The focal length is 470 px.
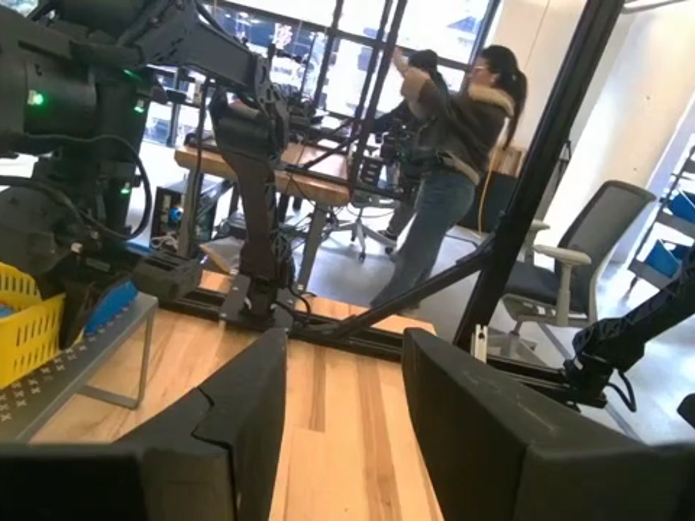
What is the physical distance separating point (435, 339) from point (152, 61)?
29.2 cm

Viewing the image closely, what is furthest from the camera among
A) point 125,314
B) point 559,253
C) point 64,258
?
point 559,253

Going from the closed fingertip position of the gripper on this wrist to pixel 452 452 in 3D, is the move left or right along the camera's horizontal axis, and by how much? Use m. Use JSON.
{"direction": "right", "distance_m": 0.017}

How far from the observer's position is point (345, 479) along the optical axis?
55.5 cm

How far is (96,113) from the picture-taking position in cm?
29.5

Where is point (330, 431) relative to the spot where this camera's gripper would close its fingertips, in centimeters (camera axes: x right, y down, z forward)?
(-2.4, 21.0, 51.7)

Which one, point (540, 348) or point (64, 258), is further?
point (540, 348)

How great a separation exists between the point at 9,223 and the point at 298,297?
1.975 ft

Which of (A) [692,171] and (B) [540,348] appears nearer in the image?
(B) [540,348]

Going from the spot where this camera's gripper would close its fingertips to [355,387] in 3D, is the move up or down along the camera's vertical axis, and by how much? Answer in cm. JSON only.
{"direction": "down", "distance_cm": 17.9}

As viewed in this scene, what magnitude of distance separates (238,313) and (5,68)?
0.594m

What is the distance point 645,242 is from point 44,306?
5.523 meters

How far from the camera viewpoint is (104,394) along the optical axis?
1.855 feet

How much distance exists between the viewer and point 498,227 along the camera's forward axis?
0.761m

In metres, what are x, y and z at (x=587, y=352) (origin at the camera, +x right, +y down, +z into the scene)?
(0.427, 0.165, 0.874)

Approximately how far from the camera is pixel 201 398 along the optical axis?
0.068 metres

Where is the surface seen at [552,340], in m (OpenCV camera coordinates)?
(1.384, 0.546, 3.299)

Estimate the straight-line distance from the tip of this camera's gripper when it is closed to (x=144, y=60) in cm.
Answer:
27.6

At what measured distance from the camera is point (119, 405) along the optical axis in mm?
556

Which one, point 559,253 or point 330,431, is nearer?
point 330,431

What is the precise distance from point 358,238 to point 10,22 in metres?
3.688

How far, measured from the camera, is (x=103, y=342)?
0.416 meters

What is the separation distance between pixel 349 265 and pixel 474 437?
3.549 meters

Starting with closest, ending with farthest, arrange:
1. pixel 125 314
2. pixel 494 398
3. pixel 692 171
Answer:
pixel 494 398, pixel 125 314, pixel 692 171

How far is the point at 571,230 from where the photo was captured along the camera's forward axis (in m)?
2.606

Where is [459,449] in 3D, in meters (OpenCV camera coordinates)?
(0.018, 0.031, 0.078)

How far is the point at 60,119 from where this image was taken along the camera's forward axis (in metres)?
0.267
